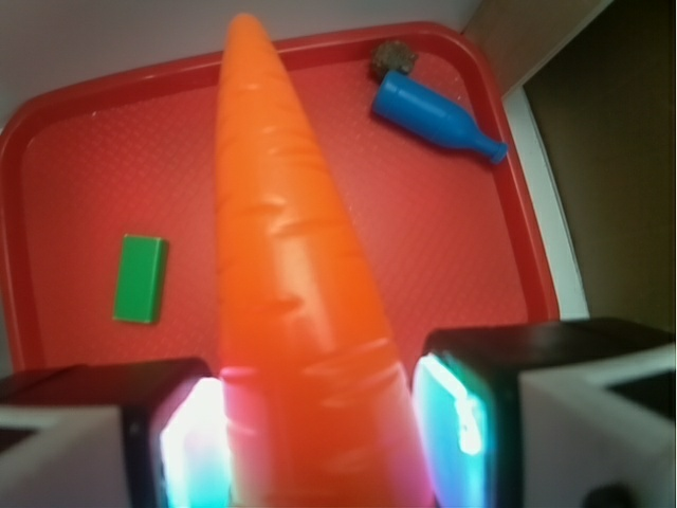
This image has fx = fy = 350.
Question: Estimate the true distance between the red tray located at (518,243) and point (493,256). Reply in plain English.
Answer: The distance separating the red tray located at (518,243) and point (493,256) is roughly 0.023 metres.

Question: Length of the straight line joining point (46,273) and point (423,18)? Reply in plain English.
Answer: Between point (46,273) and point (423,18), the distance is 0.365 metres.

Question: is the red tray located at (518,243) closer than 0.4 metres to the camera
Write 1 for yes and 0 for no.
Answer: 1

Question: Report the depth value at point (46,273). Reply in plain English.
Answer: Point (46,273) sits 0.255 metres from the camera.

